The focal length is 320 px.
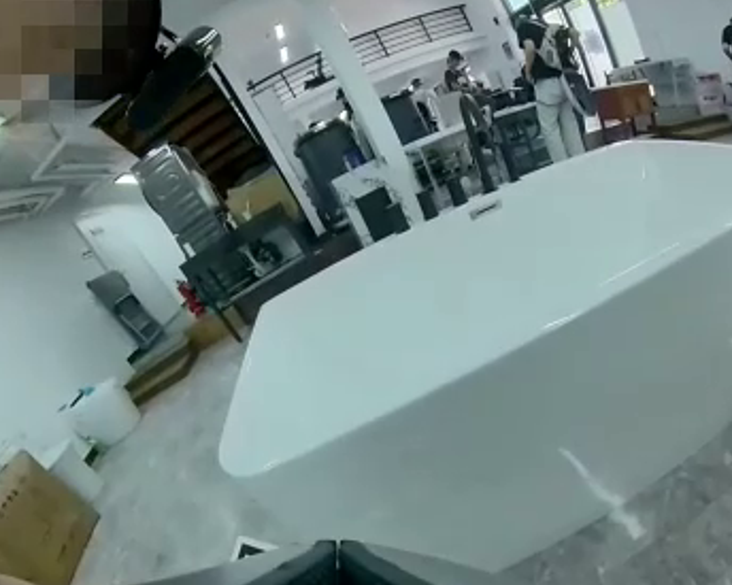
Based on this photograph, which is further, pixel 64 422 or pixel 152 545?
pixel 64 422

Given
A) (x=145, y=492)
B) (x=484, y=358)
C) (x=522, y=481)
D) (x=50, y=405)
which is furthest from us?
(x=50, y=405)

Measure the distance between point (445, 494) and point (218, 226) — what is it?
3.40m

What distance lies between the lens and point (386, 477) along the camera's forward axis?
346mm

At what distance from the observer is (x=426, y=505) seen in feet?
1.24

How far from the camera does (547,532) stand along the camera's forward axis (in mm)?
505

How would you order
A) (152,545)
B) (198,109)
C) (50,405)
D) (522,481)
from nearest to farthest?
(522,481), (152,545), (50,405), (198,109)

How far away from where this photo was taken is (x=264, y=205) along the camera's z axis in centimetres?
300.7

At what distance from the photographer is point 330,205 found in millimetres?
3391

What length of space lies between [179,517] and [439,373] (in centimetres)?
148.1

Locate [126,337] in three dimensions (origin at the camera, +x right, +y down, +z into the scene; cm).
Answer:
(-307.3, 41.4, 349.1)

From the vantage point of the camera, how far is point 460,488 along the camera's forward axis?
14.97 inches

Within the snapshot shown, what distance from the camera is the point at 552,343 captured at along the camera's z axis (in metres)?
0.33

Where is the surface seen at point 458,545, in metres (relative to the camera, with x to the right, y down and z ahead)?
(0.181, 0.442, 0.449)

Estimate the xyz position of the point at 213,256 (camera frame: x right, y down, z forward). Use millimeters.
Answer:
(-1240, -343, 2543)

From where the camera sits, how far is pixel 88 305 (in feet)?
10.31

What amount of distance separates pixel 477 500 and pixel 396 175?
2.67m

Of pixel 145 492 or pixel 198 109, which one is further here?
pixel 198 109

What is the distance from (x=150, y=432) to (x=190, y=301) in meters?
1.79

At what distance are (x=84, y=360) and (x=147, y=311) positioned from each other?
4.082 feet

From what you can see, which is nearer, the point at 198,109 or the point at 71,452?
the point at 71,452

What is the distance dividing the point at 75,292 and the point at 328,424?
4347mm

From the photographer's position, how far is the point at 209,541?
34.84 inches
